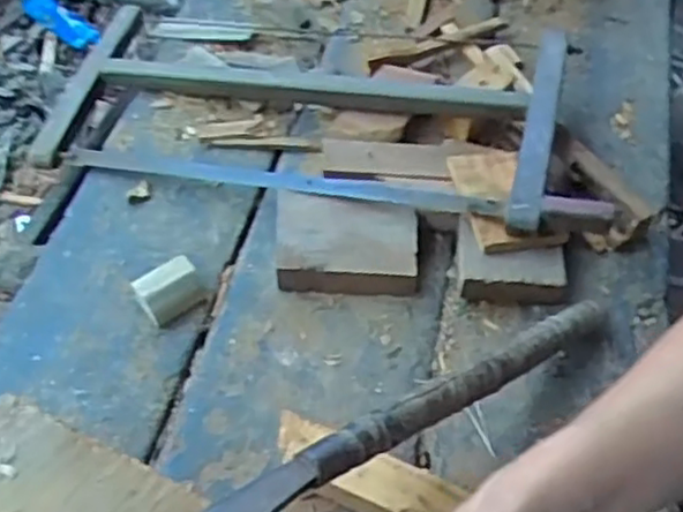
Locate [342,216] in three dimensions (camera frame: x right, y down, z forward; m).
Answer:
(0.001, -0.042, 0.837)

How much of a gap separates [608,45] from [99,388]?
0.768 metres

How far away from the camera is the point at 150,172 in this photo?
90.3 cm

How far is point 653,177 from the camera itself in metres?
0.923

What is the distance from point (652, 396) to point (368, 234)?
0.492 m

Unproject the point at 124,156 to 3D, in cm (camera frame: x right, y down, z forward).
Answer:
(-24.7, -11.3, 91.8)

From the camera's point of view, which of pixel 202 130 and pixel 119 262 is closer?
pixel 119 262

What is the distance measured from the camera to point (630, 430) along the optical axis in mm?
344

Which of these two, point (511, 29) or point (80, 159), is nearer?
point (80, 159)

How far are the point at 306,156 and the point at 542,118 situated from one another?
0.885ft

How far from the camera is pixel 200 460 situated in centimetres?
71.5

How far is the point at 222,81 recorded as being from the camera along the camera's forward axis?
96.2cm

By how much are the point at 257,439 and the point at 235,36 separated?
1.858ft

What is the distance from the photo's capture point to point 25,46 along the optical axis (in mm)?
1740

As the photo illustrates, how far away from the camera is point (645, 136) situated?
998 mm

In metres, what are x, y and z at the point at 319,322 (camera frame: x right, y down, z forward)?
(-0.022, 0.066, 0.801)

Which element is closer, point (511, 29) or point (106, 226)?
point (106, 226)

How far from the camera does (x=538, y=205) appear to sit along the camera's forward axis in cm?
79.4

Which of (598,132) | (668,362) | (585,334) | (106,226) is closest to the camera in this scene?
(668,362)

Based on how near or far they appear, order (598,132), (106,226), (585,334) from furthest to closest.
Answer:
1. (598,132)
2. (106,226)
3. (585,334)

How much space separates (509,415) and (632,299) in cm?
19.8

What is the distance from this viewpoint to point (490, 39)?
1056 mm

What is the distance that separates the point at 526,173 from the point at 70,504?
53.2 cm
